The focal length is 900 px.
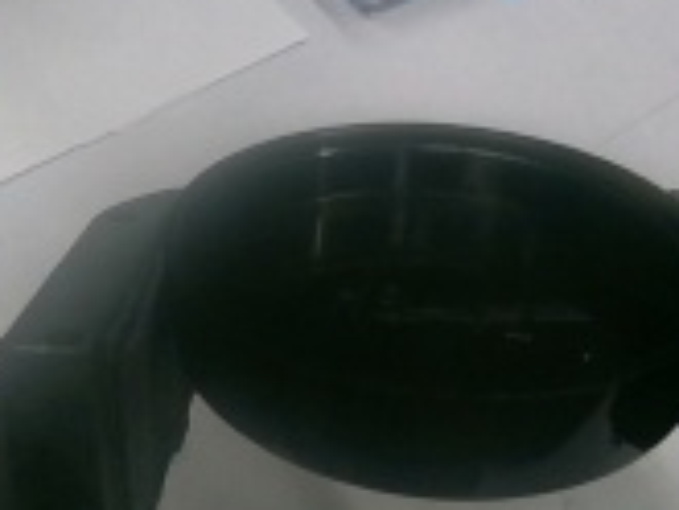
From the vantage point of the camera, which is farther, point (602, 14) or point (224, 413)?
point (602, 14)

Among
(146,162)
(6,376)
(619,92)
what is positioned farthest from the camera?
(619,92)

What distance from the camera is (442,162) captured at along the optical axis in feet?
0.28

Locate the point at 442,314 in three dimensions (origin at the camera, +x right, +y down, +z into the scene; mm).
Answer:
(10, 5, 83)

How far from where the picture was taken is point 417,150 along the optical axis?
0.279 ft

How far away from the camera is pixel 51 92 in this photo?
0.562 feet

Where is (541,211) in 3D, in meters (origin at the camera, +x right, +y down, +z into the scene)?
(0.019, -0.004, 0.084)

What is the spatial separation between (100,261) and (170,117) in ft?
0.30

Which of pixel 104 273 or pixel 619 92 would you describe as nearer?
pixel 104 273

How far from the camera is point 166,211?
95 mm

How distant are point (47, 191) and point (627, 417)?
0.11 meters

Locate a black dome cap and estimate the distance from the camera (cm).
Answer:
(430,306), 8.3 cm

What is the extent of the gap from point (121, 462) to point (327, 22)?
13.9 centimetres

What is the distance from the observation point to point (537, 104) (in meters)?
0.19

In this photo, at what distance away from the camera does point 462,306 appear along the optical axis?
0.08m

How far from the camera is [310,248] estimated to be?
8.4 centimetres

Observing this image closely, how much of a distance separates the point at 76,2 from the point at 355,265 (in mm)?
127

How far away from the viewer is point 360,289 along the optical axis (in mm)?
84
